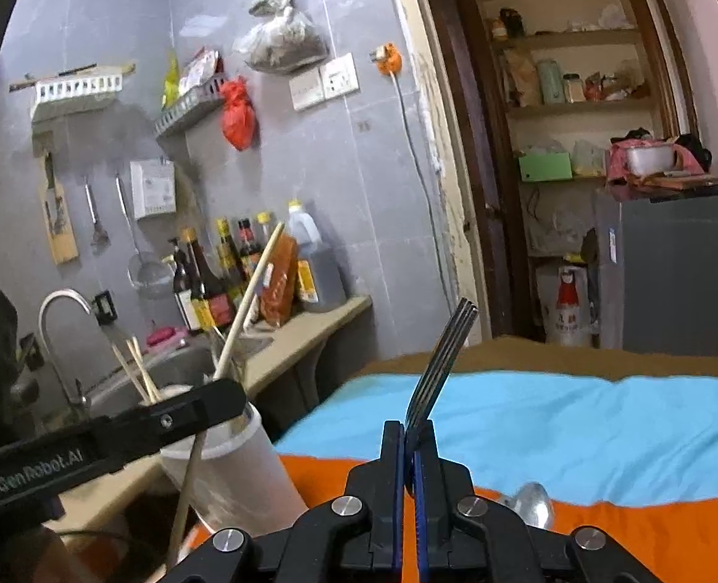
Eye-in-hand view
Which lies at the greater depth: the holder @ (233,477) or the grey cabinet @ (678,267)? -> The grey cabinet
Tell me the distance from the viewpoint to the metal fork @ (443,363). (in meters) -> Roughly 0.108 meters
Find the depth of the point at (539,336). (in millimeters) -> Roughly 1860 millimeters
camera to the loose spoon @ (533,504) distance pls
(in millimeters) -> Roughly 222 millimeters
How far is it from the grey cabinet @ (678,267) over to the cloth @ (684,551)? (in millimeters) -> Roughly 946 millimeters
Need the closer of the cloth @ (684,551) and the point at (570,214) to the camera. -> The cloth @ (684,551)
